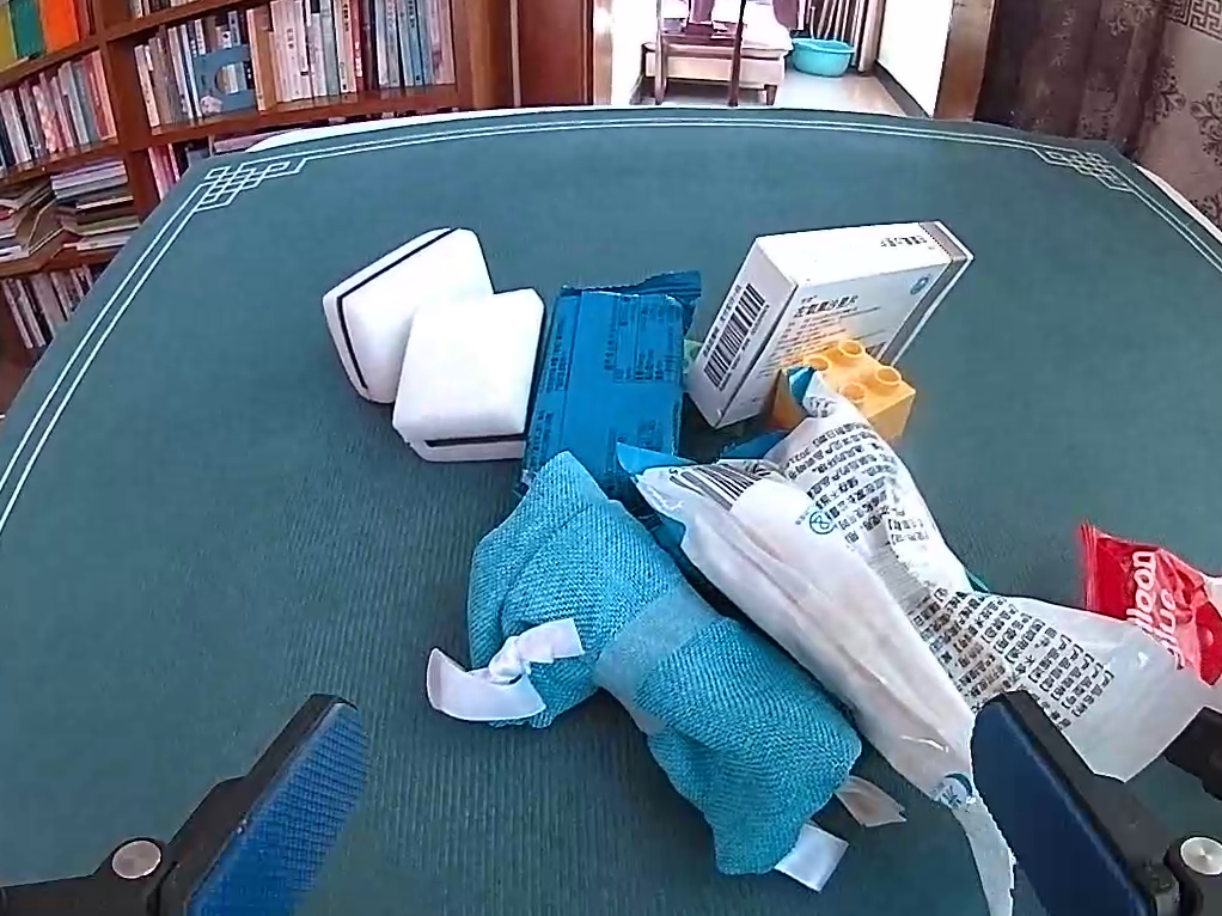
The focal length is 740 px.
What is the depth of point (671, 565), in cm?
18.1
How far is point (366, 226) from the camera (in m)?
0.367
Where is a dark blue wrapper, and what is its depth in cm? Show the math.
Pixel: (611, 388)
Edge pixels: (536, 367), (683, 388)
Span in the image = √((683 - 536)² + (388 - 367)²) = 148 px
True span ≈ 4.9 cm
Depth = focal length · true span / span in the image = 740 · 4.9 / 148 = 24.5 cm
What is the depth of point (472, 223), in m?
0.368
